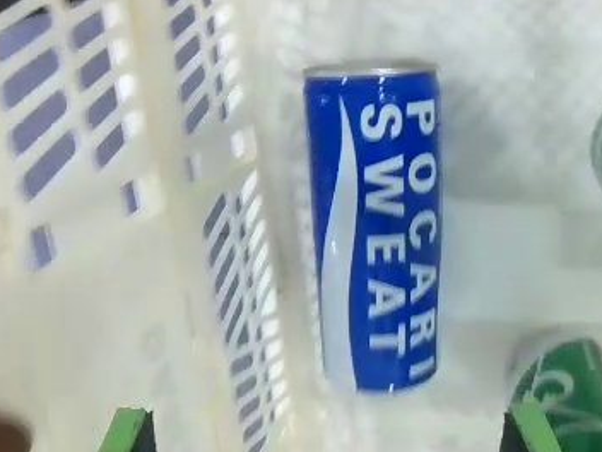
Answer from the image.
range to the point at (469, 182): 25.8 cm
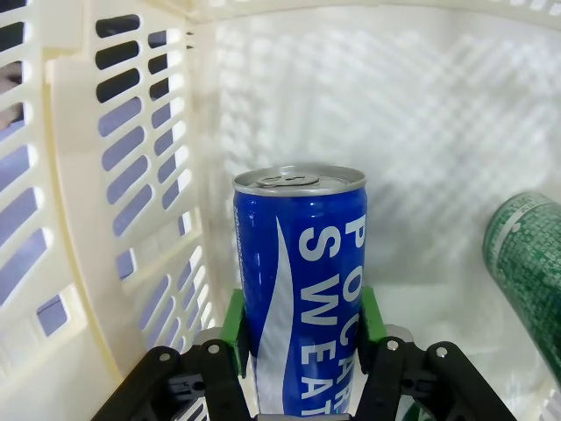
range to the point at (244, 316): 12.5 cm
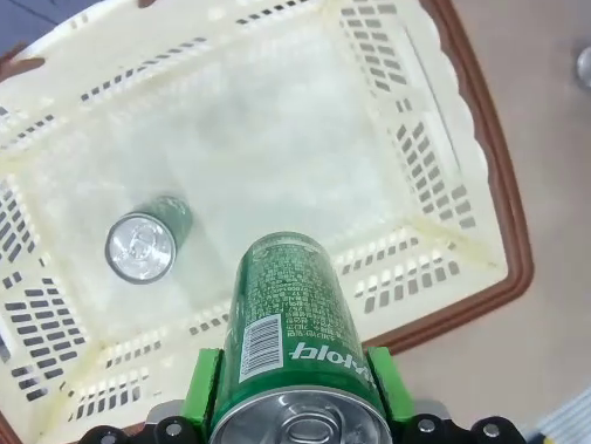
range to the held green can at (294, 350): 11.2 cm
